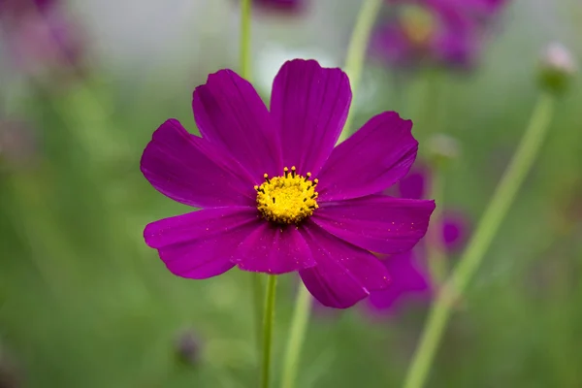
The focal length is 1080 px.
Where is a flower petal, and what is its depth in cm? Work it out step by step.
Pixel: (376, 222)
Opposite edges: (311, 219), (428, 223)
Size in pixels = sqrt((428 - 311)^2 + (223 - 219)^2) = 117 px
Real size: about 2.8 cm
Depth = focal length * real size / size in pixels = 1080 * 2.8 / 117 = 25.8 cm
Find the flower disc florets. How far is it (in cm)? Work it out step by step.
Pixel: (287, 197)
Opposite edges: (257, 204), (315, 191)
Size in pixels = sqrt((315 - 257)^2 + (204 - 191)^2) = 59 px
Real size: about 1.5 cm
Depth = focal length * real size / size in pixels = 1080 * 1.5 / 59 = 27.5 cm
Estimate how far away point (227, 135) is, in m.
0.273
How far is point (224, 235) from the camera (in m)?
0.258
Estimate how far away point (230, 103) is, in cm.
26.7
